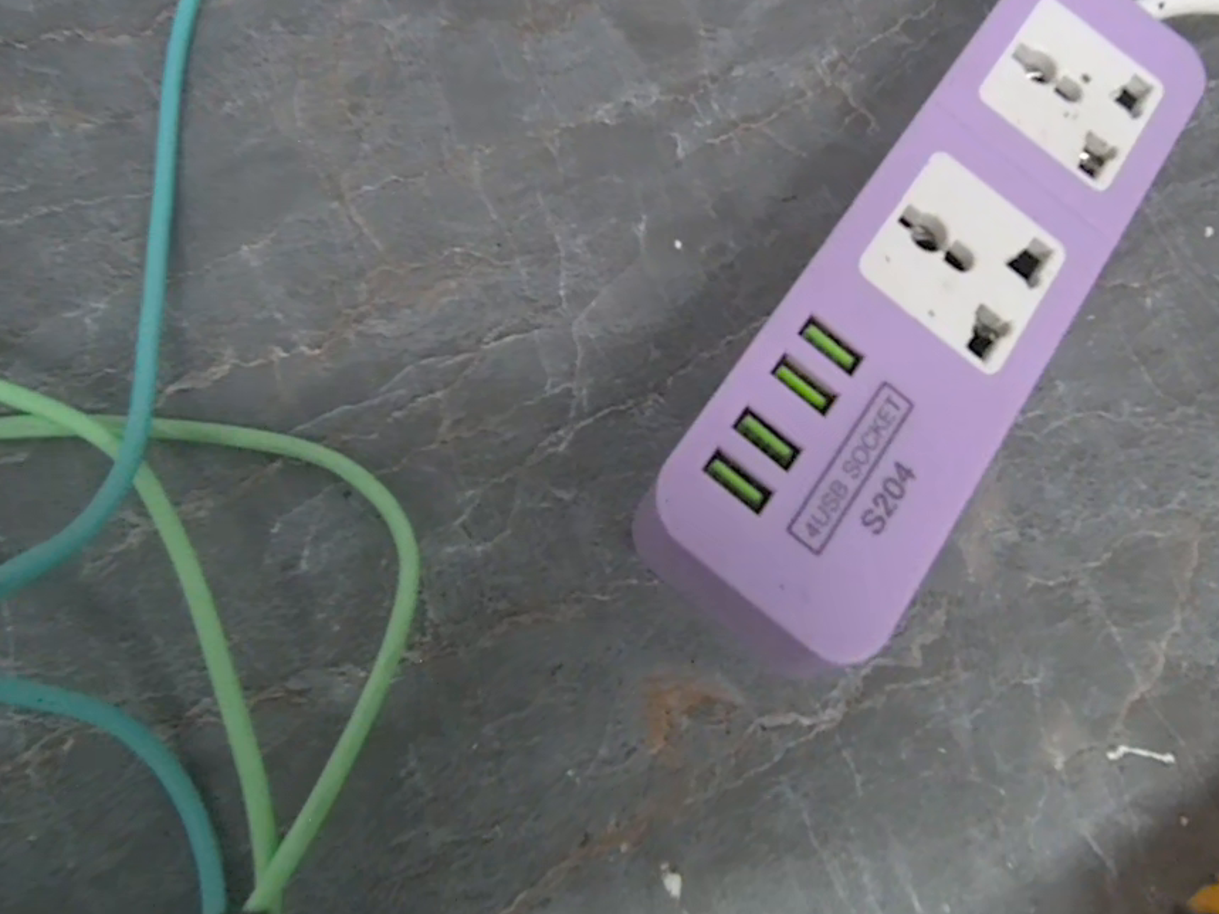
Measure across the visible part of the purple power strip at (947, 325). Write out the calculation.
Real size ≈ 4.8 cm
Endpoints: (827, 239), (1032, 387)
Apparent size = √((1032 - 827)² + (387 - 239)²) = 253 px
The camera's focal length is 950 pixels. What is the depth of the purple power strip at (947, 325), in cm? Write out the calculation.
Distance = focal length · real size / apparent size = 950 · 4.8 / 253 = 18.0 cm
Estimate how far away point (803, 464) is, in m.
0.172
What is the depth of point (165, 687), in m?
0.170
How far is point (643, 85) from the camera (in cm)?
22.2
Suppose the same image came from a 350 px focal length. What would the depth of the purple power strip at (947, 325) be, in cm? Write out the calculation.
Distance = focal length · real size / apparent size = 350 · 4.8 / 253 = 6.6 cm
